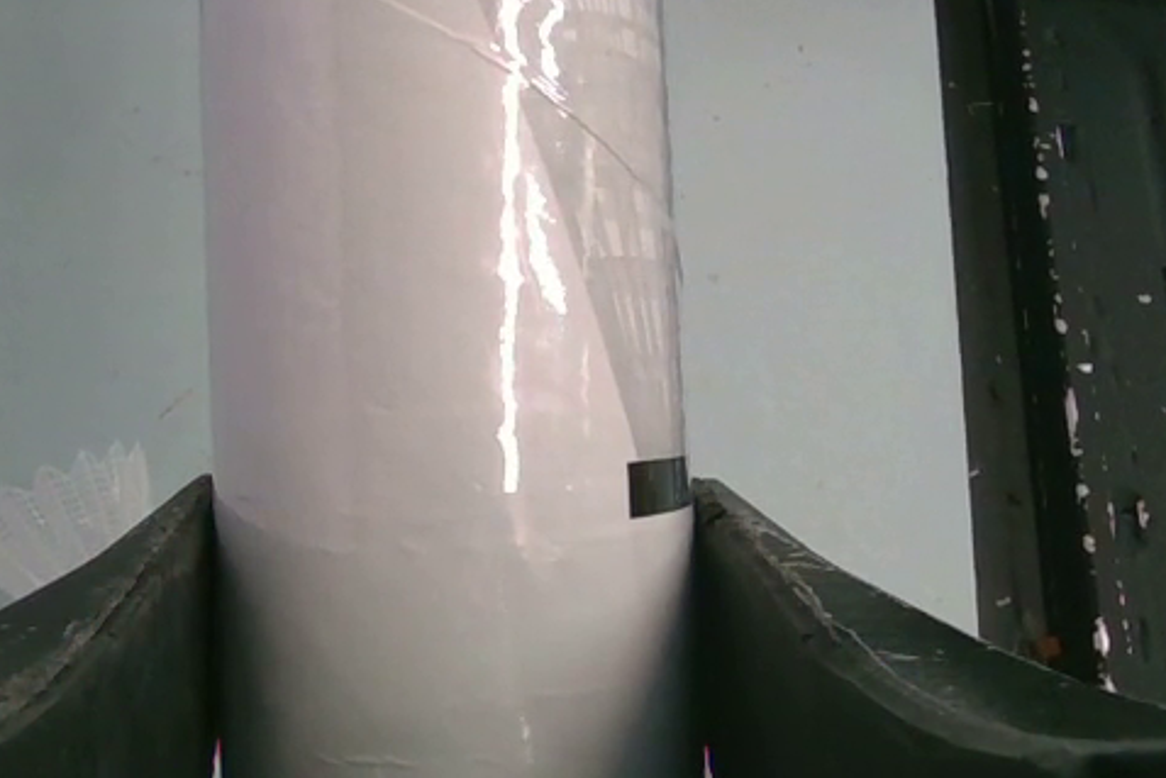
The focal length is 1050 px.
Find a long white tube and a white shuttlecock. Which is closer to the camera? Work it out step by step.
Long white tube: pixel (437, 189), depth ≈ 10.8 cm
White shuttlecock: pixel (50, 525), depth ≈ 36.1 cm
Compare the depths: 10.8 < 36.1
Answer: long white tube
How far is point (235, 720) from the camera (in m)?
0.119
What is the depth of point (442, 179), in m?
0.108
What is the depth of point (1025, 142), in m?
0.408
